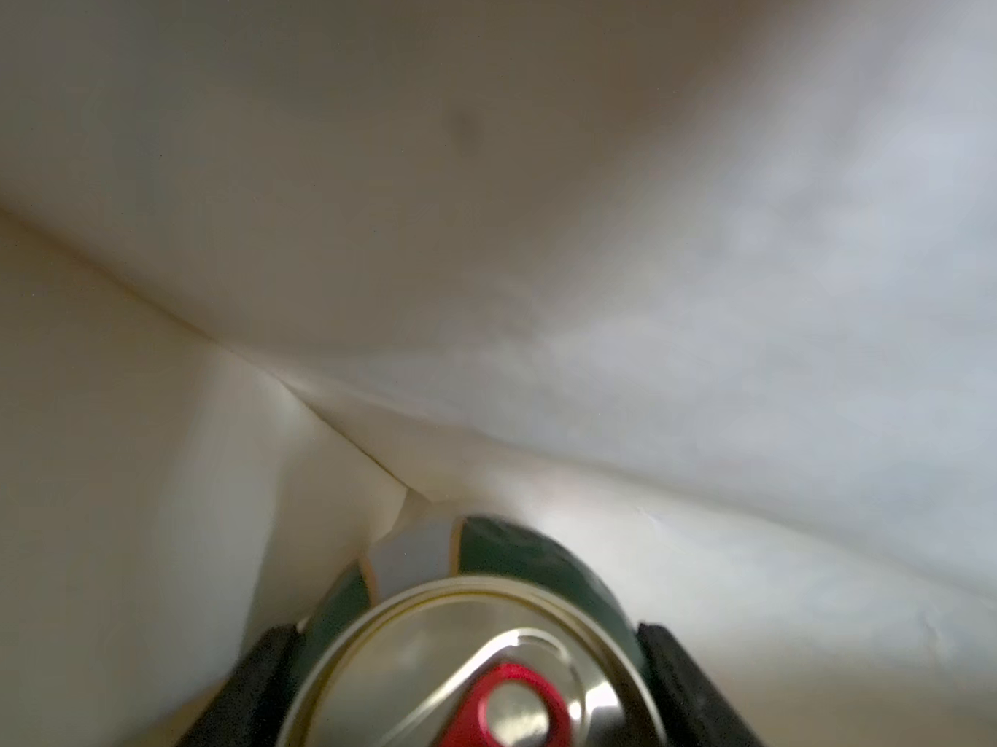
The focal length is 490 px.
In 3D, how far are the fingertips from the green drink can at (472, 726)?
roughly 26 millimeters
